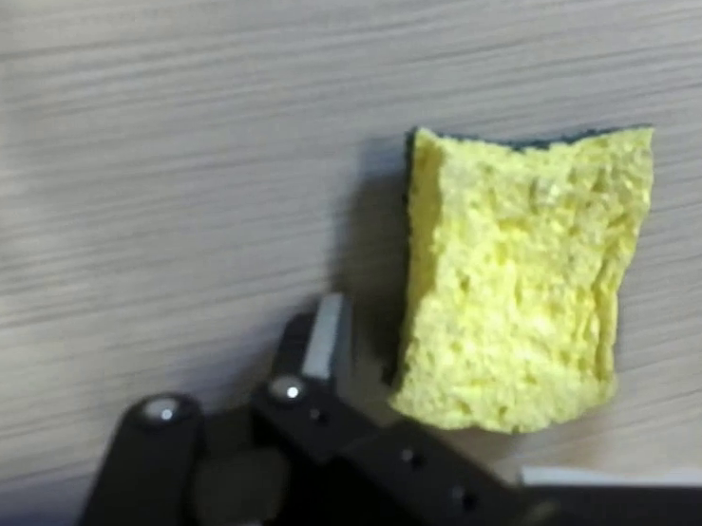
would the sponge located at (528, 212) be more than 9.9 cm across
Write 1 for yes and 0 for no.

0

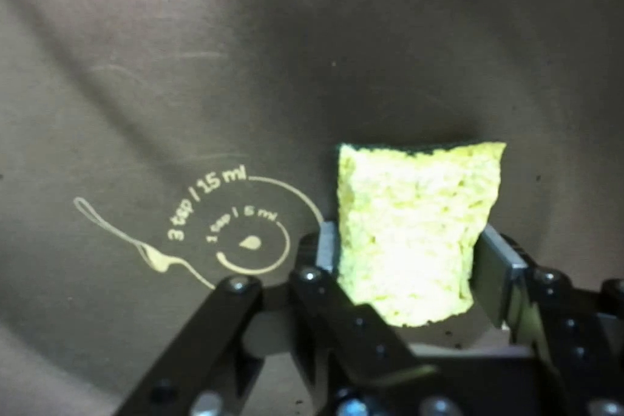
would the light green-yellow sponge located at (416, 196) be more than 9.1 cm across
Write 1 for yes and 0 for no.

0

